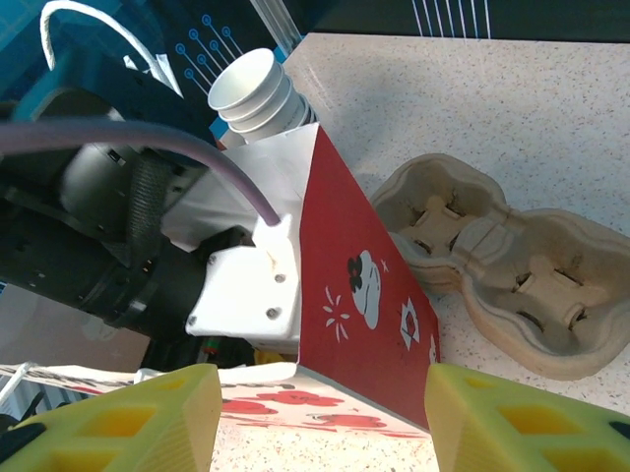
Need the camera-distance difference: the spot at (555, 178) minus the spot at (443, 381). Round it.
31 centimeters
quick q: the spot at (598, 265) farther from cam than the spot at (220, 49)?
no
farther from camera: the spot at (226, 257) or the spot at (318, 108)?
the spot at (318, 108)
camera to the spot at (385, 110) distance pls
Round it.
55 centimeters
Any idea how far the spot at (385, 110) is from the spot at (318, 108)? Round it.
13 centimeters
